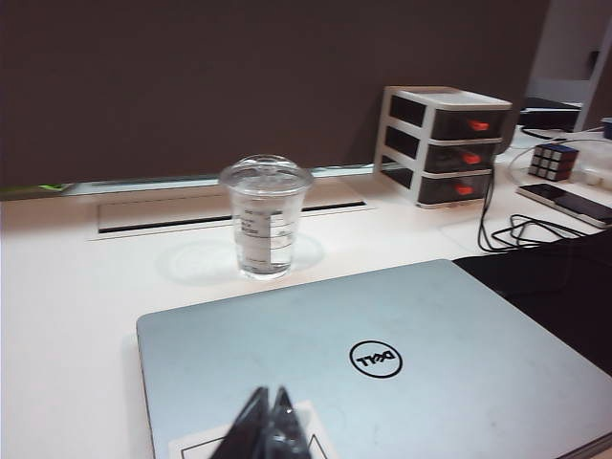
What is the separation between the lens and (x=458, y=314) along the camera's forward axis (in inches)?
15.37

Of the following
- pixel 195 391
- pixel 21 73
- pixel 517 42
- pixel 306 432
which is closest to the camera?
pixel 306 432

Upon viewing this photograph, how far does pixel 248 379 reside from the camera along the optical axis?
302 millimetres

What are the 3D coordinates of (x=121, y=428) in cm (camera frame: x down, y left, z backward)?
(12.9, 12.5, -28.3)

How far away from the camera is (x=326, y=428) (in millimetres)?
270

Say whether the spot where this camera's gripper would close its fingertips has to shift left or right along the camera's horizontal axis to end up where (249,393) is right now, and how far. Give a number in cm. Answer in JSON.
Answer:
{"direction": "left", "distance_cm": 3.4}

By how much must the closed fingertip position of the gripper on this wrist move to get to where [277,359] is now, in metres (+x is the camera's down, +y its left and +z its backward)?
(0.057, 0.018, -0.226)

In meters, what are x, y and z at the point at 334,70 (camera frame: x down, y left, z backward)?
(-0.251, -0.031, -0.682)

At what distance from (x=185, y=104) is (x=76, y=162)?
0.553 feet

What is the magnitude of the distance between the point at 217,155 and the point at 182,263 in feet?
0.83

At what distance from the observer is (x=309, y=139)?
0.72 metres

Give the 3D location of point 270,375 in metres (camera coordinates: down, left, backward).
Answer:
(0.102, 0.031, -0.306)

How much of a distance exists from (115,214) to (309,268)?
28.1 centimetres

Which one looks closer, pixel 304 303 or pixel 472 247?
pixel 304 303

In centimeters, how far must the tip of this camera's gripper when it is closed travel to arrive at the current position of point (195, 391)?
21.7

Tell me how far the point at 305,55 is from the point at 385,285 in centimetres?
40.0

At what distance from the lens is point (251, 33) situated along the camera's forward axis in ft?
2.00

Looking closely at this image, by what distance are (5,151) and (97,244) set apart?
0.20 m

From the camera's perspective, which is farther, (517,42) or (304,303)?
(517,42)

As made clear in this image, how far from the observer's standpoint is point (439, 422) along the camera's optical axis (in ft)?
0.92

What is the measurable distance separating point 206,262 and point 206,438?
247mm

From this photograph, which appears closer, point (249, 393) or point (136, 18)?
point (249, 393)

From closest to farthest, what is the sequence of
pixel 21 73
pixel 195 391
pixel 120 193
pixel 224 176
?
pixel 195 391
pixel 224 176
pixel 21 73
pixel 120 193

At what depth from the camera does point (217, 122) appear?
65.2cm

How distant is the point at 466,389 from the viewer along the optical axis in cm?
30.9

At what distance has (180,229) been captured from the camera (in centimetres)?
55.2

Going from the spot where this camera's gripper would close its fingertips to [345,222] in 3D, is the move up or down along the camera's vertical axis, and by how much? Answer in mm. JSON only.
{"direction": "up", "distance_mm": 50}
